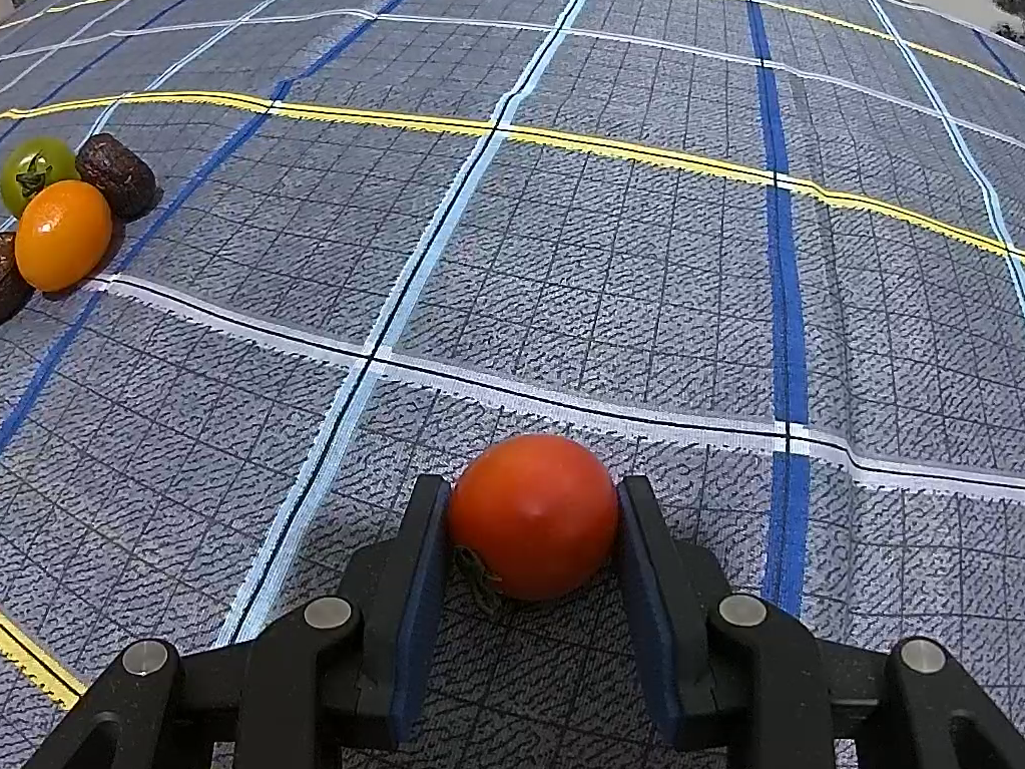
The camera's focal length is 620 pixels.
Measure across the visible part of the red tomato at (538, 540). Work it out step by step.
Real size ≈ 3.0 cm
Endpoints: (514, 435), (552, 599)
Size in the image = sqrt((552 - 514)^2 + (599 - 435)^2) = 168 px
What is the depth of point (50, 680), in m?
0.093
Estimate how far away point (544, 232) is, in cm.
18.3
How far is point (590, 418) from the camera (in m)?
0.142
